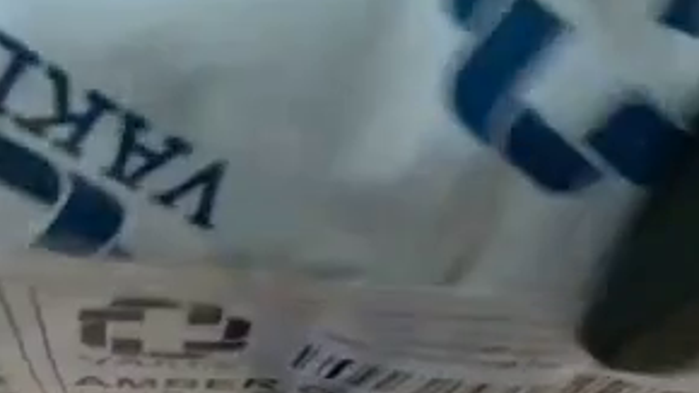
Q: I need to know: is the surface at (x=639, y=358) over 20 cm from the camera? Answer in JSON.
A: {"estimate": false}
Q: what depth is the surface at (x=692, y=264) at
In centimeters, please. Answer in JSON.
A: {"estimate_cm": 7.0}
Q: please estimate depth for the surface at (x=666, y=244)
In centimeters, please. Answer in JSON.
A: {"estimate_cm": 7.0}
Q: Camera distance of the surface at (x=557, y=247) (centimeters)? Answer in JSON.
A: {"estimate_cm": 7.3}
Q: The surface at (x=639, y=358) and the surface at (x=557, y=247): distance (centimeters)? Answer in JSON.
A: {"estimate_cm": 1.9}
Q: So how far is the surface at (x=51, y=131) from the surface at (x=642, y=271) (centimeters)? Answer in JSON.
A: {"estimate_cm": 5.2}
